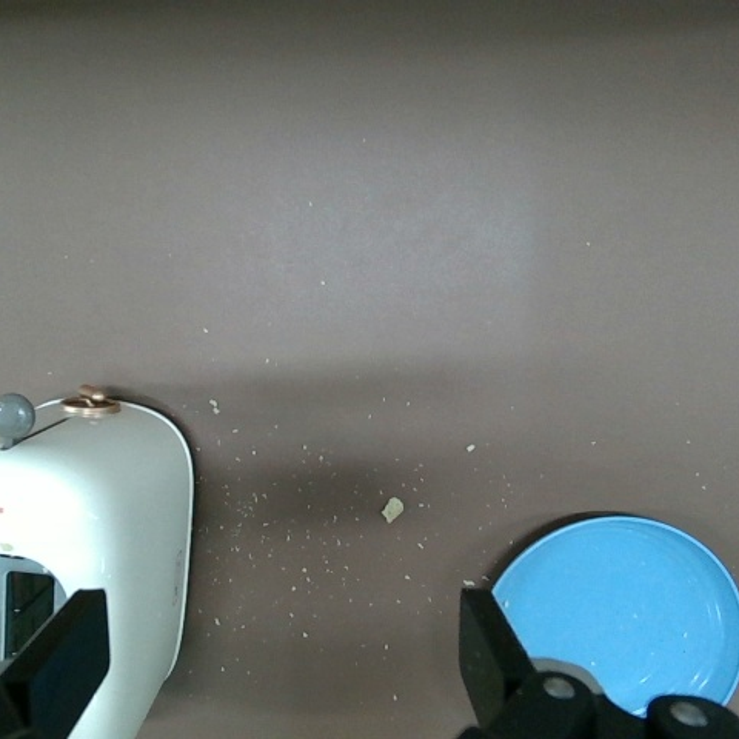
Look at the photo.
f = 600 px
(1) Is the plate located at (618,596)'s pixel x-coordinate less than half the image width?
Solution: no
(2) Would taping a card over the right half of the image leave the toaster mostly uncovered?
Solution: yes
